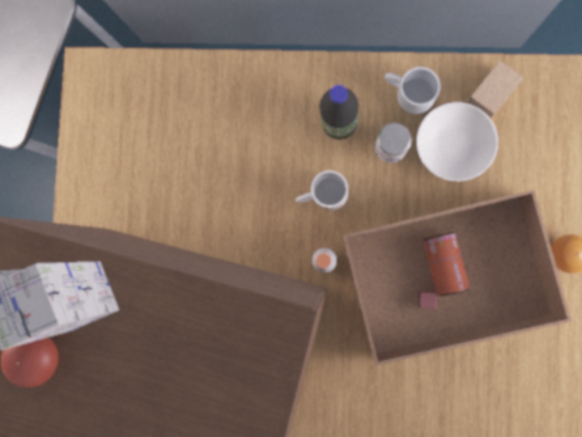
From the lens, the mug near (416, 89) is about 1.61m away.
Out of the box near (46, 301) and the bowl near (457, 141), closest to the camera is the box.
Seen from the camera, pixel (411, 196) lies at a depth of 1.60m.
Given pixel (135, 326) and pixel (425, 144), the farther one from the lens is pixel (425, 144).
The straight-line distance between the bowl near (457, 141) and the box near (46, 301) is 1.04m.
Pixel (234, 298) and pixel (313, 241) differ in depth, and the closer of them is pixel (234, 298).
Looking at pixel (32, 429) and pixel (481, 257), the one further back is pixel (481, 257).
